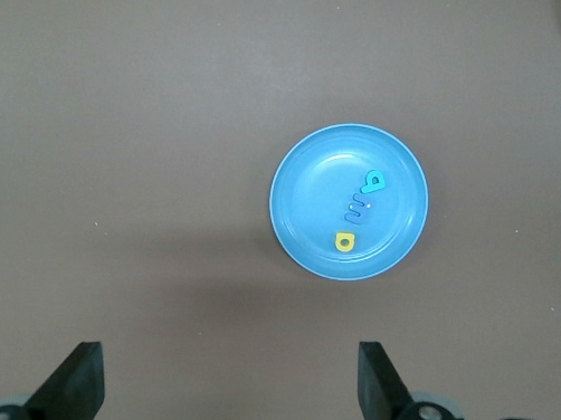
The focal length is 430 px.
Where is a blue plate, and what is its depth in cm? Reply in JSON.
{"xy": [349, 189], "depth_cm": 55.3}
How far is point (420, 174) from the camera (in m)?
0.531
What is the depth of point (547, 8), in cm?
53.5
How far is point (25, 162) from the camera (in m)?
0.561
